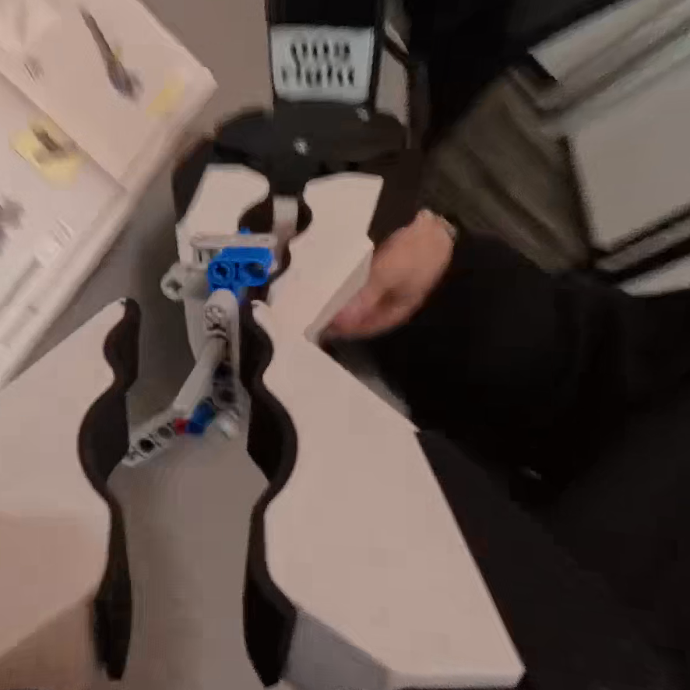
the blue block at 237,271 depth estimate: 15.5 cm
depth reading for point 475,478: 9.4 cm
greater camera distance (point 236,519, point 232,247): Point 236,519
